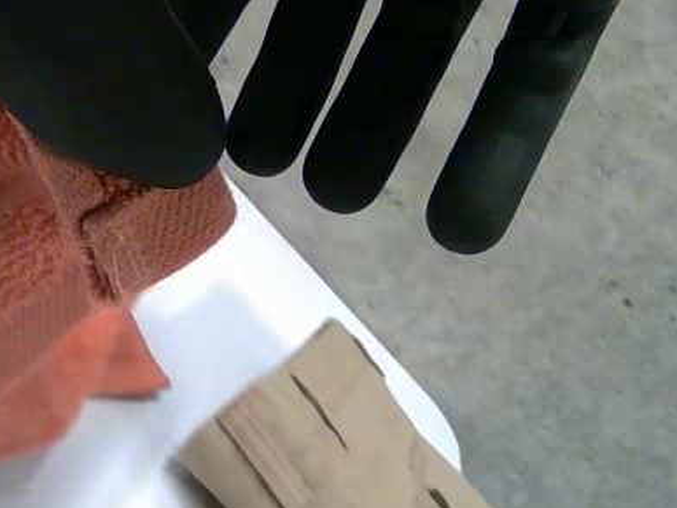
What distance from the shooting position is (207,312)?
0.47 m

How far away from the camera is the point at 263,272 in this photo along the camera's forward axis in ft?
1.97

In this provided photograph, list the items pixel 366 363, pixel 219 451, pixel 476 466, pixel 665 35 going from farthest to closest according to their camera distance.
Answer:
pixel 476 466
pixel 665 35
pixel 366 363
pixel 219 451

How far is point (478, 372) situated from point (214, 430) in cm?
46.4

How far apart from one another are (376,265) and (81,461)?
1.460 feet

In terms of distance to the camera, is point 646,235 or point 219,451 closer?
point 219,451

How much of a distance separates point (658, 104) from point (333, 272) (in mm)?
332

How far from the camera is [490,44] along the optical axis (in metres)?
0.63

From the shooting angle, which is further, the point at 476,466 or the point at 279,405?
the point at 476,466

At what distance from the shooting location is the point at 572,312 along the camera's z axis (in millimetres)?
697

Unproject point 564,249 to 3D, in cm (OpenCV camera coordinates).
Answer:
(21.1, -0.5, 67.9)

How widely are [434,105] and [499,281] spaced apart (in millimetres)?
182

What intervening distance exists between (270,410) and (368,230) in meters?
0.40

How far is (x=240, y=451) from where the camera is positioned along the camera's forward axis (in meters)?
0.30

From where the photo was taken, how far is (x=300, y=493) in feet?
0.97

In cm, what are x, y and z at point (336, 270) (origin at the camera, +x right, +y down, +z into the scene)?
(-0.3, 1.7, 71.3)

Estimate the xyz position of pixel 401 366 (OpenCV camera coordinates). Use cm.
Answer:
(6.4, 11.7, 73.4)

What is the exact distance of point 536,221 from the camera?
2.214 ft

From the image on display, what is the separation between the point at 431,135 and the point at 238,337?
292mm

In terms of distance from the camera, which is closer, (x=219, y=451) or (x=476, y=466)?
(x=219, y=451)

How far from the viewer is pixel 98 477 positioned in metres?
0.30

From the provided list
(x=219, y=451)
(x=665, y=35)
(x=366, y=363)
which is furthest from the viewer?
(x=665, y=35)

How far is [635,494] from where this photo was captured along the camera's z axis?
744mm
